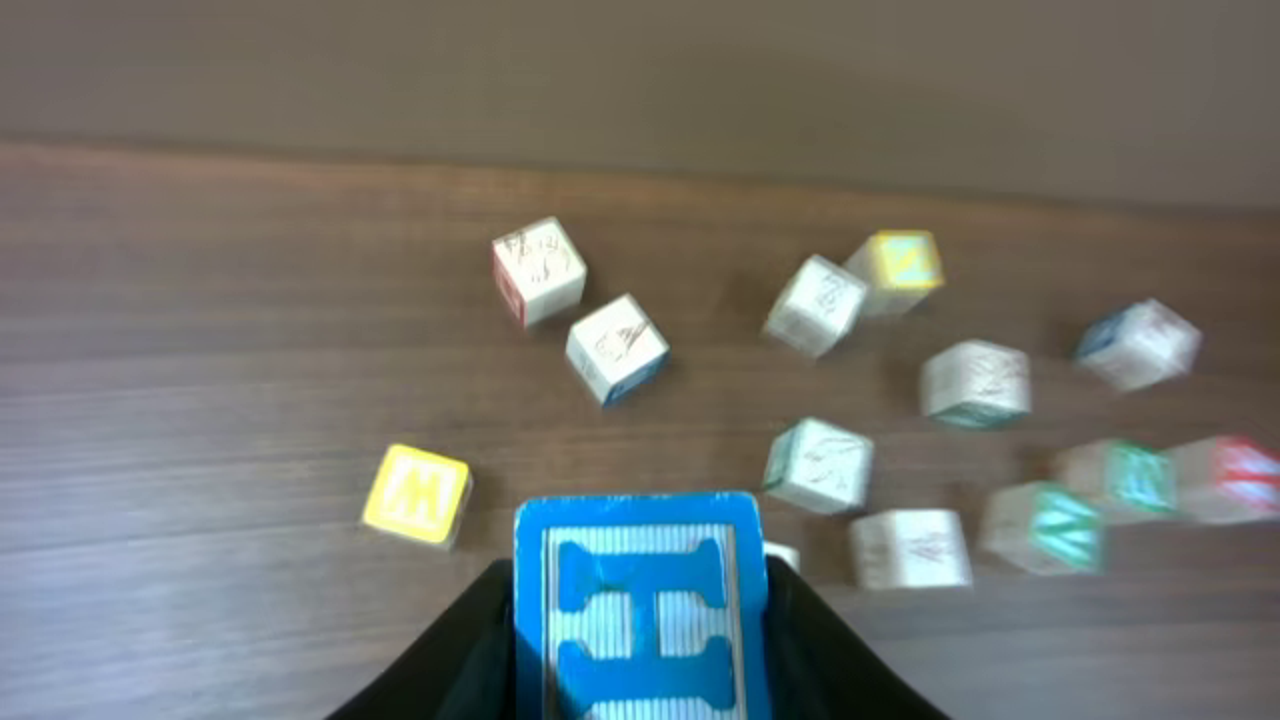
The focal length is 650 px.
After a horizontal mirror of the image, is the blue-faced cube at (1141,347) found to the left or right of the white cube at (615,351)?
Left
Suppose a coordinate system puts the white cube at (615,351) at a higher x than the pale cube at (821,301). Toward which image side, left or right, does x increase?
Left
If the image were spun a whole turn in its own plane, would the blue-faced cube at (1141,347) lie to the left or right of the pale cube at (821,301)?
Right
